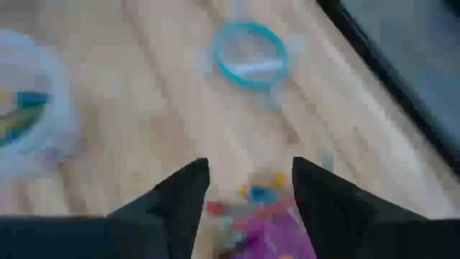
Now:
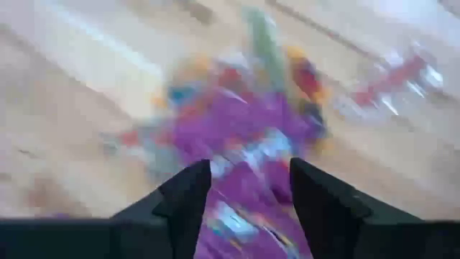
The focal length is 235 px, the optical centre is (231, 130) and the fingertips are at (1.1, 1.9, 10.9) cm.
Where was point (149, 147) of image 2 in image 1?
[227, 223]
